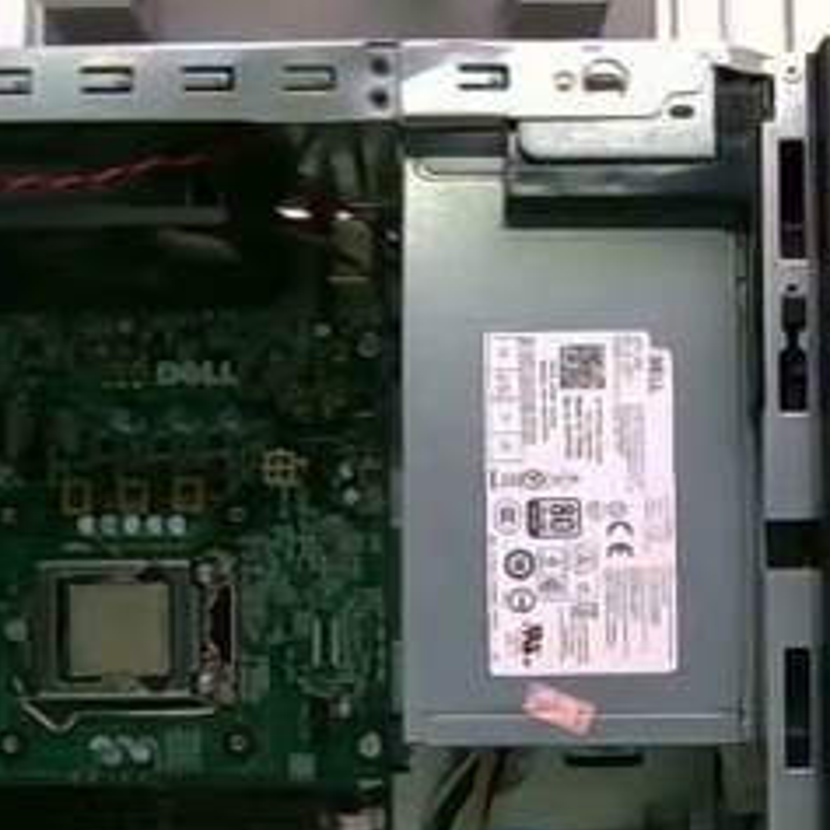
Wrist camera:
Question: In terms of depth, which comes first from the camera: the motherboard located at <22, 604> or the white sticker located at <583, 495>?
A: the white sticker
B: the motherboard
Answer: A

Question: Grasp planning: width of the white sticker located at <583, 495>?
A: 6.7 centimetres
B: 4.2 centimetres
C: 10.8 centimetres
D: 2.6 centimetres
Answer: B

Question: Report the longest visible dimension of the white sticker located at <583, 495>.
A: 5.0 centimetres
B: 3.2 centimetres
C: 12.0 centimetres
D: 7.7 centimetres
Answer: D

Question: Estimate the real-world distance between the white sticker located at <583, 495> and the motherboard located at <22, 604>.
A: 22.0 centimetres
B: 13.3 centimetres
C: 8.0 centimetres
D: 4.8 centimetres
Answer: A

